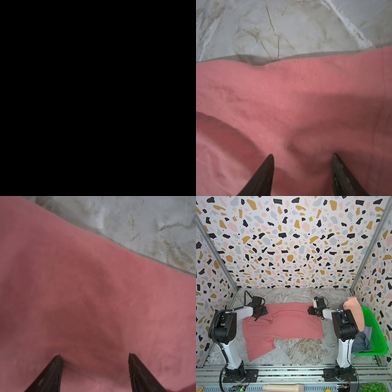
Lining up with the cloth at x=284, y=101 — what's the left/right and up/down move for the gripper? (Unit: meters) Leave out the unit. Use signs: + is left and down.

0.019, -0.028

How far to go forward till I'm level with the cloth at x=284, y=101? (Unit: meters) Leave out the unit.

0.046

